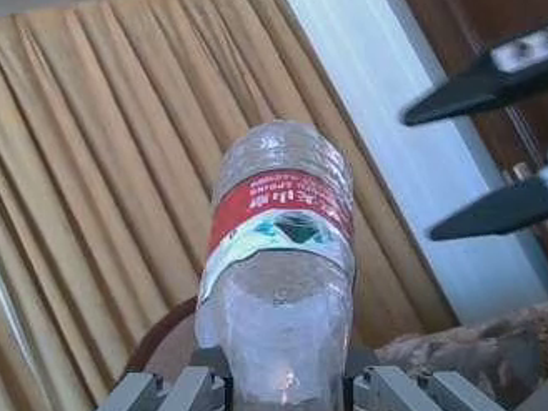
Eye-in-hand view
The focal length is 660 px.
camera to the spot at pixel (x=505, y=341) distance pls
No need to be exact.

I'd estimate 119 centimeters.

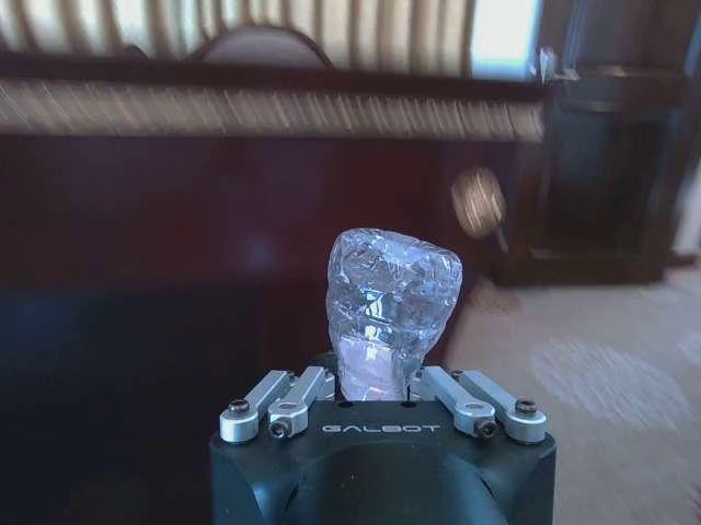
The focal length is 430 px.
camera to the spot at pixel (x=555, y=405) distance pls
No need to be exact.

I'd estimate 121 centimeters.

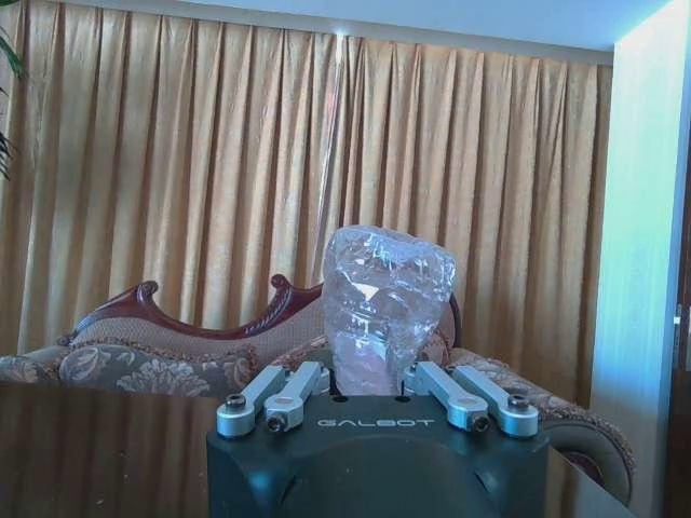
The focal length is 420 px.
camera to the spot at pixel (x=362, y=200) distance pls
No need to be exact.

I'd estimate 242 centimeters.

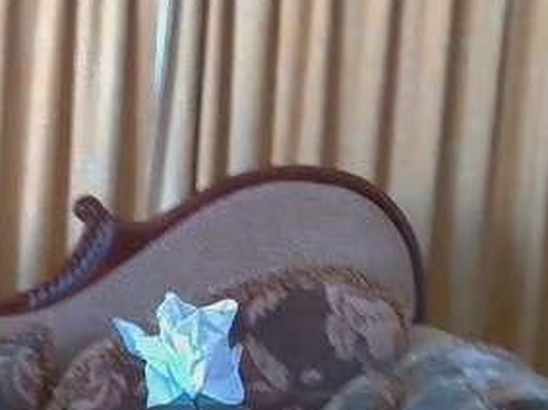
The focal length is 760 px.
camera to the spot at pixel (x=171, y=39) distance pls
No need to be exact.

I'd estimate 229 centimeters.

